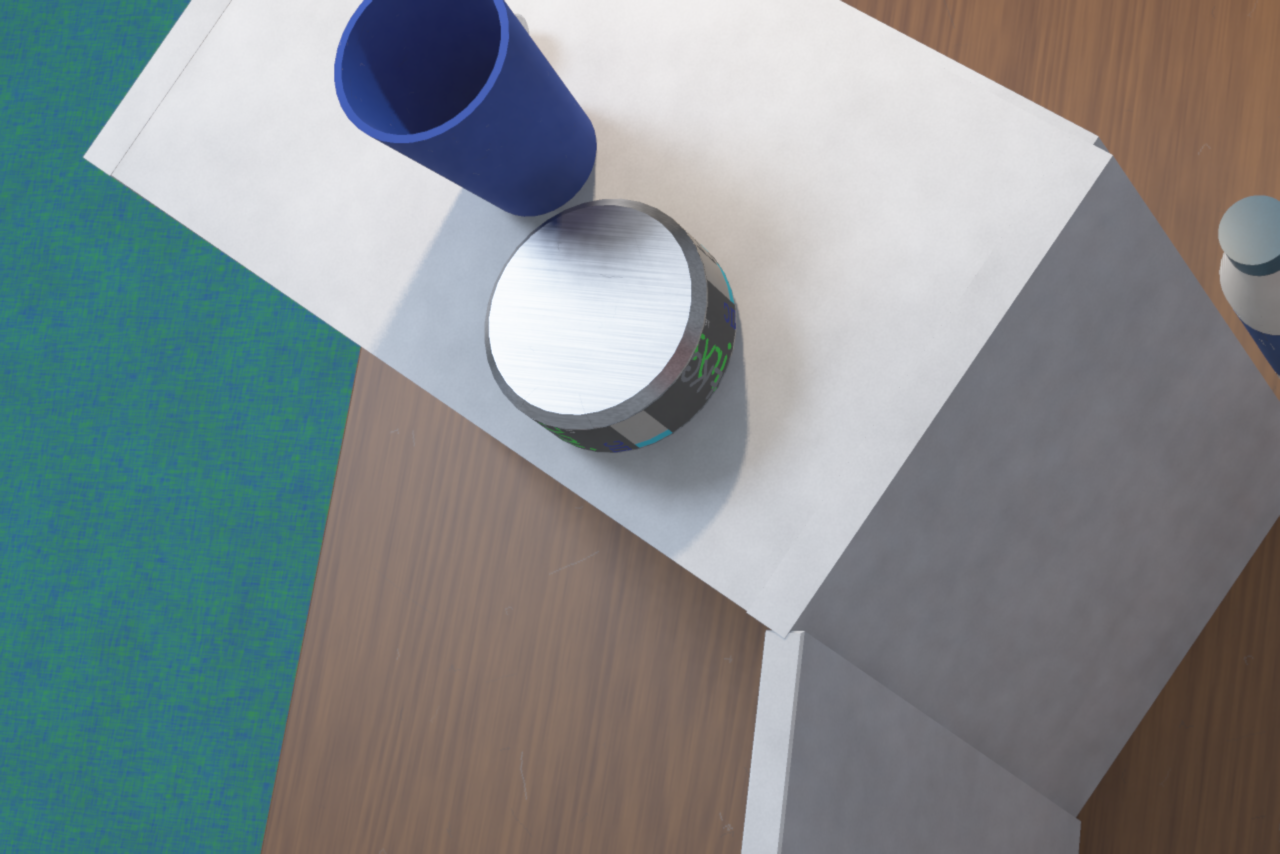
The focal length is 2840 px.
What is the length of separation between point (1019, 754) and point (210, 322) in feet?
4.918

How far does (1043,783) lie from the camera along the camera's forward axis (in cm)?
119.3

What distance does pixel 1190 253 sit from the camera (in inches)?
51.30

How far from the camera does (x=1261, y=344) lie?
3.968 feet

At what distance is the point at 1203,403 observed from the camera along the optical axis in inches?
44.10

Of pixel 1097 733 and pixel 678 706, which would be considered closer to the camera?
pixel 1097 733

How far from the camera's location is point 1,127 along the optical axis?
2.714 m

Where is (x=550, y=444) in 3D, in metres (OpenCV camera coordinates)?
(-0.032, 0.006, 1.011)

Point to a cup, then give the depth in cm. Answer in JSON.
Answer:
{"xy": [438, 75], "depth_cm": 102.6}

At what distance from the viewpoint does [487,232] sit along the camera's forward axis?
105.1 centimetres

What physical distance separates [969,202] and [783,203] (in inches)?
2.72

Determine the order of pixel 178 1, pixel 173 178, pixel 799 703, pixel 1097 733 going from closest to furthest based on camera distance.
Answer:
pixel 799 703
pixel 173 178
pixel 1097 733
pixel 178 1

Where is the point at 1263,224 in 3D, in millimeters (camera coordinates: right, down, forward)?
(250, -81, 1140)

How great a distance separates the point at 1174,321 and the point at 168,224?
166.3 cm

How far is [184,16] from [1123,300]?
39.6cm

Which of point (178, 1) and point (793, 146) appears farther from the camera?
point (178, 1)

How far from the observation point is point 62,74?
106.42 inches

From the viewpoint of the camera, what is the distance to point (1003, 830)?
1.140 metres
